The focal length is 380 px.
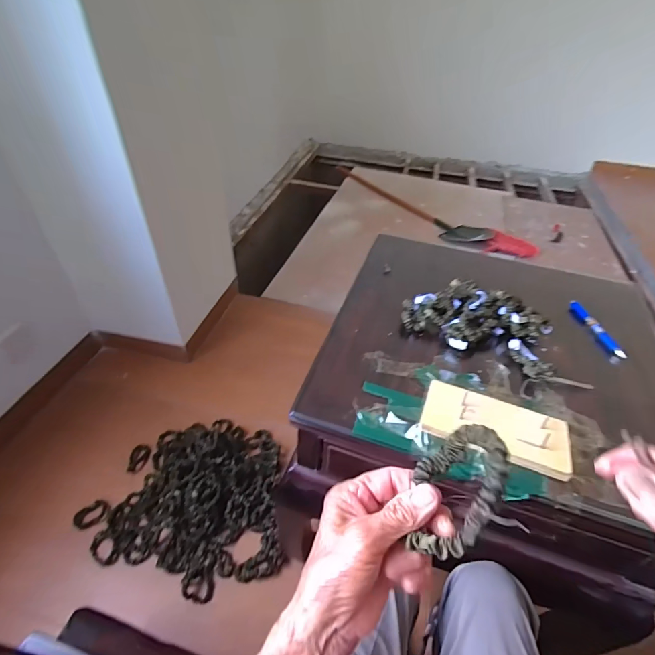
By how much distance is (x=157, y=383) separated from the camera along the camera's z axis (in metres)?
1.340

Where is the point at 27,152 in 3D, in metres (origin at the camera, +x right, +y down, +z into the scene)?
(-0.952, -0.555, 1.203)

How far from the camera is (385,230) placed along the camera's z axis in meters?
2.417

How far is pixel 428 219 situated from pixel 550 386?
204.2 centimetres

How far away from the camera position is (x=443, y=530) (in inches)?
9.70

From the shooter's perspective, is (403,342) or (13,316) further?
(13,316)

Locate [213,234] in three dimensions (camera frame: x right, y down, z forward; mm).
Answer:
(-496, -406, 1650)

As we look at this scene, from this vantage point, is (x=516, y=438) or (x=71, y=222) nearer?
(x=516, y=438)

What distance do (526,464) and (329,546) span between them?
1.136 feet

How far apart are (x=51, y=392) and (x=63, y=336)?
0.191m

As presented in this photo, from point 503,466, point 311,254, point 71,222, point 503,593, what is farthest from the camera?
point 311,254

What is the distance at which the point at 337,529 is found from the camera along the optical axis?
0.252 m

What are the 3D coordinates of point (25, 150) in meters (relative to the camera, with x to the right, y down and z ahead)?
(-0.950, -0.557, 1.193)

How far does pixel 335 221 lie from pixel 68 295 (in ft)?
5.031

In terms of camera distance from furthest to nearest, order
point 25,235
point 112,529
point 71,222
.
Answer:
point 71,222
point 25,235
point 112,529

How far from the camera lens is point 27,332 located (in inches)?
44.84

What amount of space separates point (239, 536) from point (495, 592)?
27.04 inches

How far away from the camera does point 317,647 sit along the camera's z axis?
23.0 centimetres

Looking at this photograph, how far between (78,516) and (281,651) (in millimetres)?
1048

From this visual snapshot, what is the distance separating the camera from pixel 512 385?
1.940ft

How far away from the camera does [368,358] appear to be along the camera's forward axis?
61.6 cm

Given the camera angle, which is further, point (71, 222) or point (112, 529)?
point (71, 222)

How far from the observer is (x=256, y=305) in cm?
161.2
